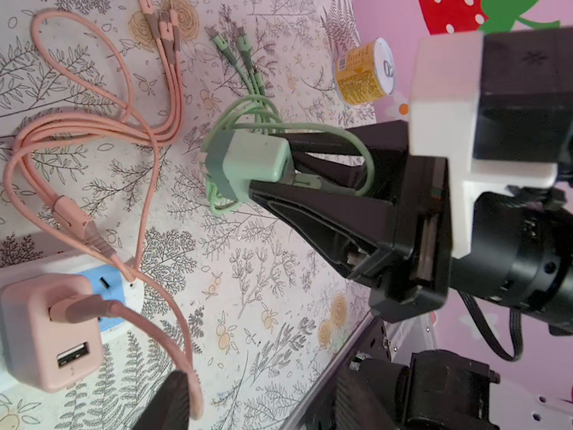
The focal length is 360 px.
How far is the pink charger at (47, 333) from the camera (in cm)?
15.6
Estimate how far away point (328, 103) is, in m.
0.495
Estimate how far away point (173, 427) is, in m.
0.077
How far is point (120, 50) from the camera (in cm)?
26.7
